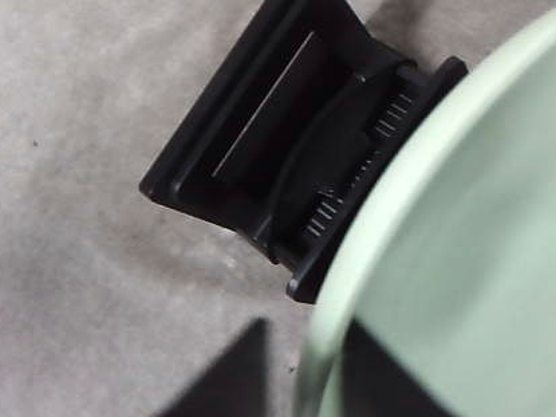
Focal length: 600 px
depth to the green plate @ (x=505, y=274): 16.4cm
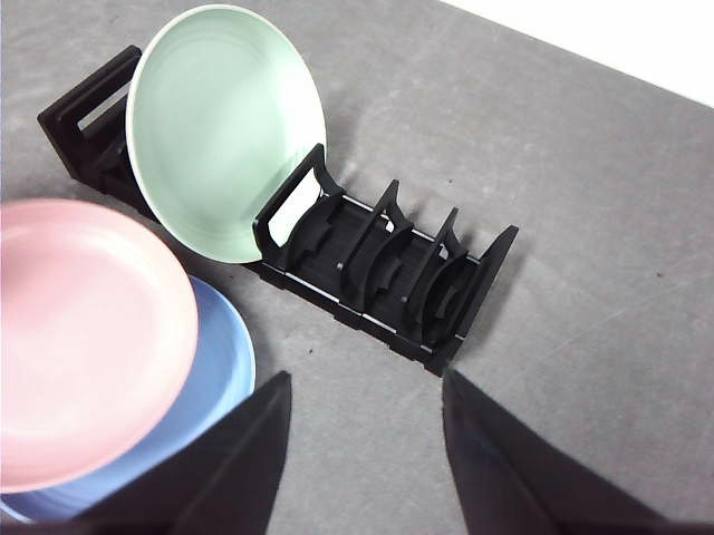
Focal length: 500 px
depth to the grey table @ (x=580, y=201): 53.9cm
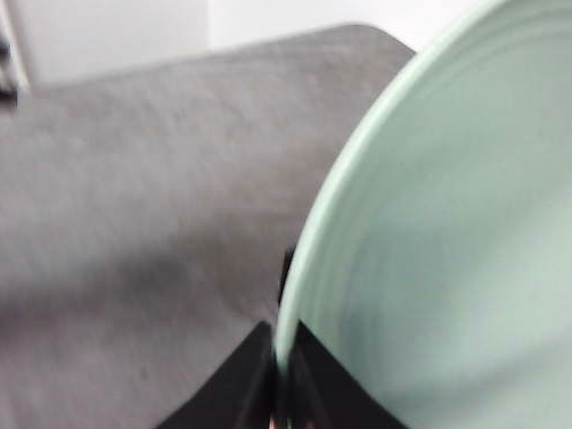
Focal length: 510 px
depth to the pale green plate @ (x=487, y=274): 17.7cm
